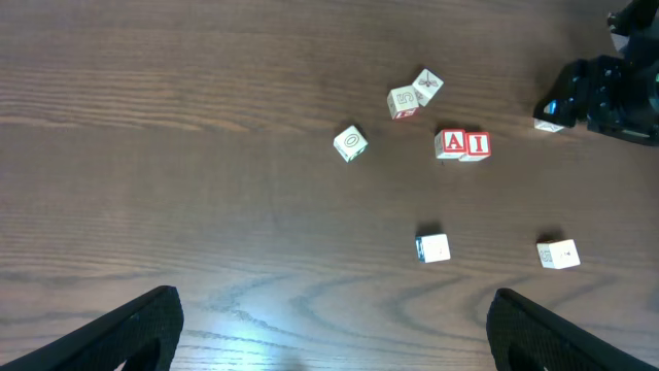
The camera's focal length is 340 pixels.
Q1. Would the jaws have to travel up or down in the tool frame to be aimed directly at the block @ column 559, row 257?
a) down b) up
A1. a

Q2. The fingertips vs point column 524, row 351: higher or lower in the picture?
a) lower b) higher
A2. b

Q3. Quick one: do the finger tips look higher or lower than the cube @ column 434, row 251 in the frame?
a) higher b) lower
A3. b

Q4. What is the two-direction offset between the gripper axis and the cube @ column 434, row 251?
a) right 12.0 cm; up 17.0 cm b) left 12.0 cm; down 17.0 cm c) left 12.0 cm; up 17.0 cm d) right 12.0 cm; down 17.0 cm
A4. d

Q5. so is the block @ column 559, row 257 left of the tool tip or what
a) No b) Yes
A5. a

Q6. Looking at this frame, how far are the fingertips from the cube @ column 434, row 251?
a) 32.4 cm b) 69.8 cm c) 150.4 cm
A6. a

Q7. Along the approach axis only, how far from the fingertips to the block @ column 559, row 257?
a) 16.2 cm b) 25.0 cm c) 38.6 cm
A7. b

